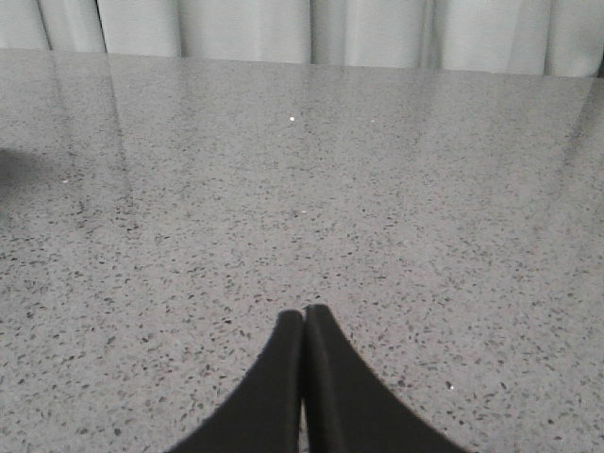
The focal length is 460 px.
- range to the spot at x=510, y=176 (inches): 13.0
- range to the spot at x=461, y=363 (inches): 7.3
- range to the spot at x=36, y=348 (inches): 7.3
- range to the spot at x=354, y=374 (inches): 3.2
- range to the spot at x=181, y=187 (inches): 11.9
